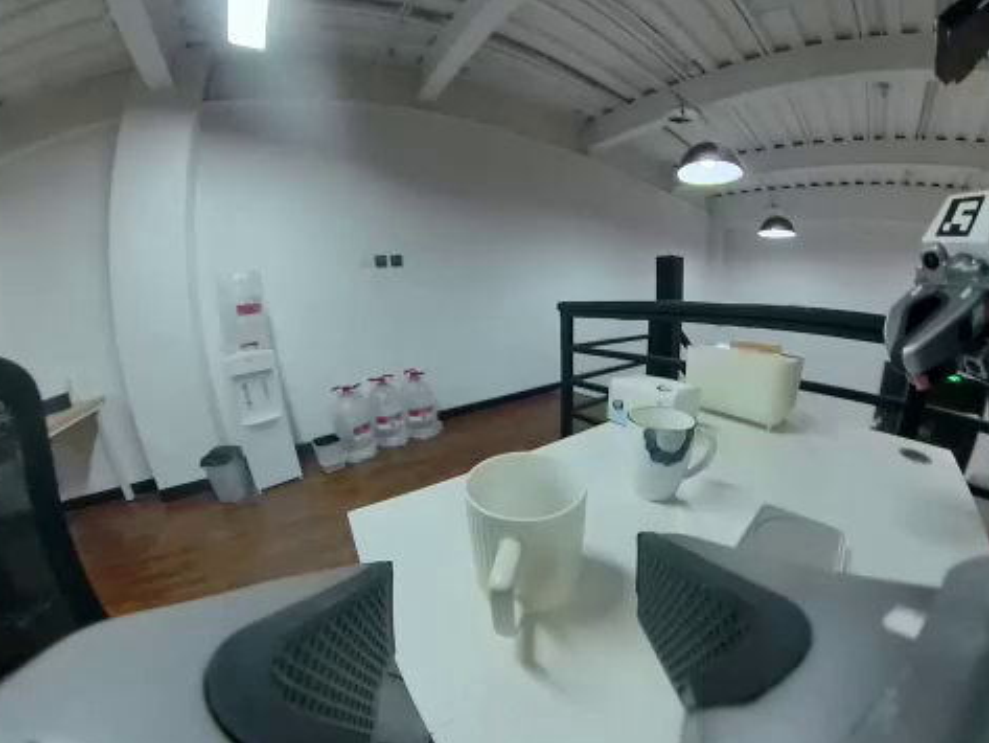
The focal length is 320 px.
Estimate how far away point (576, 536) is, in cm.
20.6
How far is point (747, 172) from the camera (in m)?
2.372
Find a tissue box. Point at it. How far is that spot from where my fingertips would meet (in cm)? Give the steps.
Where the fingertips would meet: at (531, 540), depth ≈ 11.0 cm
Tissue box: at (636, 390), depth ≈ 49.9 cm
Forward = object depth - fingertip depth = 49.9 - 11.0 = 38.9 cm
Right of the fingertips ≈ 19.9 cm
Down from the fingertips ≈ -6.1 cm
Total distance = √(forward² + right² + down²) = √(38.9² + 19.9² + (-6.1)²) = 44.1 cm
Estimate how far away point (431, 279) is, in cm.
209.7
